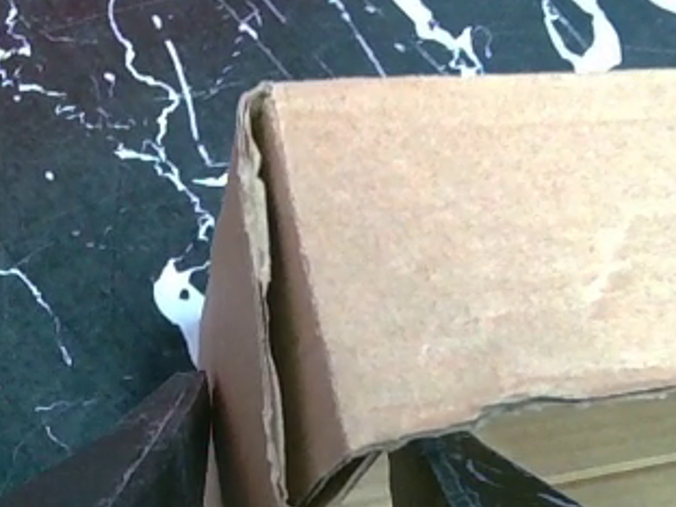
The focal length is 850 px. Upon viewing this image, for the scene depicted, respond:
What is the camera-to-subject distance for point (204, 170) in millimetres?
200

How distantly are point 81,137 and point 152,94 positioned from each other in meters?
0.021

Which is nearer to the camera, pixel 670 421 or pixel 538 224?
pixel 538 224

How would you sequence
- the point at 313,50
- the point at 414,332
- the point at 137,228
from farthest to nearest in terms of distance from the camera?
the point at 313,50, the point at 137,228, the point at 414,332

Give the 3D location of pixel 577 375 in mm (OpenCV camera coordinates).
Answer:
(27, 14, 95)

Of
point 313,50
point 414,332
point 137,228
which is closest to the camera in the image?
point 414,332

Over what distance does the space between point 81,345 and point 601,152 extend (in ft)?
0.381

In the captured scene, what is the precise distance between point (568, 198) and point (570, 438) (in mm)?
101

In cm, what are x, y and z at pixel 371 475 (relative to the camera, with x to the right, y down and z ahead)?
(0.7, 4.7, 17.9)

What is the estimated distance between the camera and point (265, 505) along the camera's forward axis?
11.7 centimetres

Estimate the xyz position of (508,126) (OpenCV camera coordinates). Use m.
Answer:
(0.022, -0.016, 0.111)

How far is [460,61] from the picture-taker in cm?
22.8

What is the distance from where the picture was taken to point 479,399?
0.093m

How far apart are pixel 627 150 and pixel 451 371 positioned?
4.0 cm

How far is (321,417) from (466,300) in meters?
0.022

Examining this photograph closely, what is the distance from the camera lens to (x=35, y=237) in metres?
0.185

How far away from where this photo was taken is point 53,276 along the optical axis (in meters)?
0.183

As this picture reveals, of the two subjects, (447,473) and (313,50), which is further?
(313,50)

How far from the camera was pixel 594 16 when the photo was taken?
0.244 meters

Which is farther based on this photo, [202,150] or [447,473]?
[202,150]

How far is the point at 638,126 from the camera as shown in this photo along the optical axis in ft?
0.373

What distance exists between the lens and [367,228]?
0.101m
